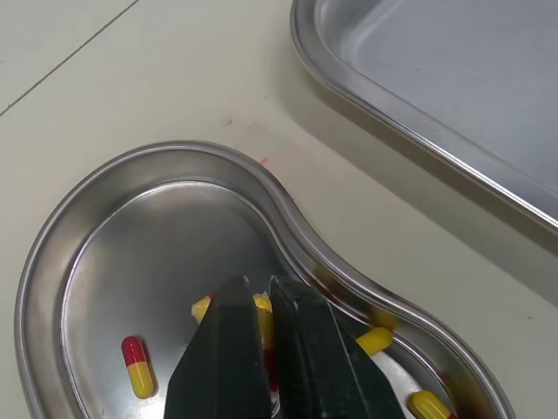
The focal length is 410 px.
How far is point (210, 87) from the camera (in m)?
0.20
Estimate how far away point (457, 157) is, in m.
0.14
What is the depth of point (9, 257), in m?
0.19
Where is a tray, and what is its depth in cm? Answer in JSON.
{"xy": [173, 219], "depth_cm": 17.3}
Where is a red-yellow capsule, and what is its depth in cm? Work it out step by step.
Pixel: (133, 349)
Endpoints: (129, 337), (146, 397)
Apparent size = √((146 - 129)² + (397 - 337)²) = 62 px
True size ≈ 2.3 cm
Depth = focal length · true size / apparent size = 410 · 2.3 / 62 = 15.2 cm
